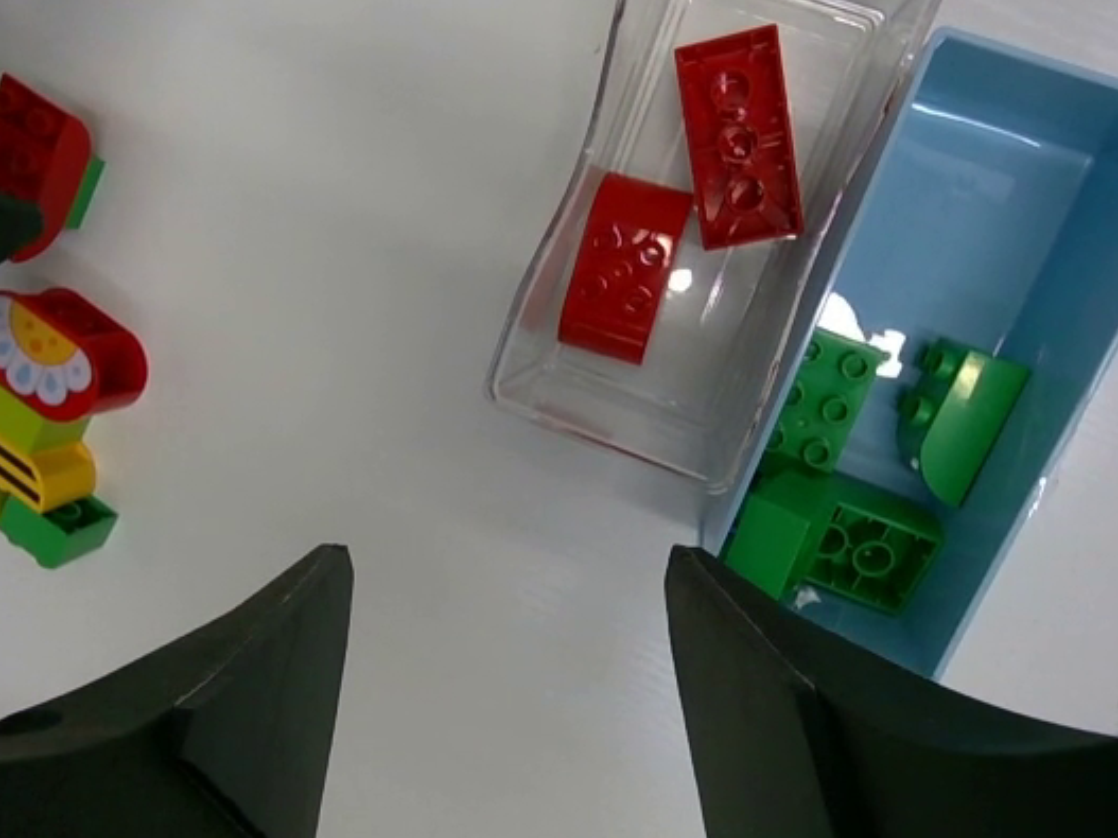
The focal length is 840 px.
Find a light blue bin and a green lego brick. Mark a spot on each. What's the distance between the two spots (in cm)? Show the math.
Light blue bin: at (1012, 230), depth ≈ 27.1 cm
Green lego brick: at (953, 416), depth ≈ 25.7 cm
Gap in the image plane ≈ 6.8 cm
Depth gap = 27.1 - 25.7 = 1.4 cm
Straight-line distance = √(gap in the image plane² + depth gap²) = √(6.8² + 1.4²) = 6.9 cm
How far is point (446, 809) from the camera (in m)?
0.367
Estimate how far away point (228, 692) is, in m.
0.085
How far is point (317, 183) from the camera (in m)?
0.322
